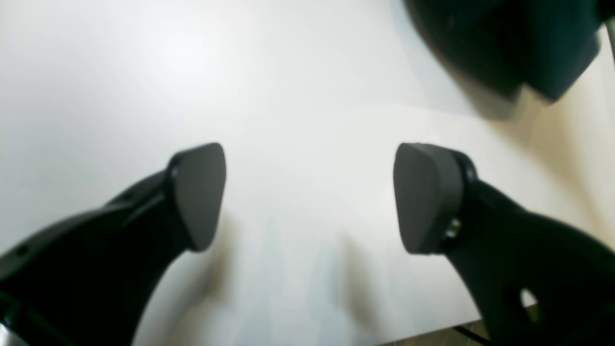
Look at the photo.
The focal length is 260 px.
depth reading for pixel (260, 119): 16.7 cm
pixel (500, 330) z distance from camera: 6.4 cm
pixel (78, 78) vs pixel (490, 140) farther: pixel (490, 140)
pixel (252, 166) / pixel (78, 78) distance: 10.1 cm
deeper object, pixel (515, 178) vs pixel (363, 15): pixel (515, 178)
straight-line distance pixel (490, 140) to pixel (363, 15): 15.7 cm
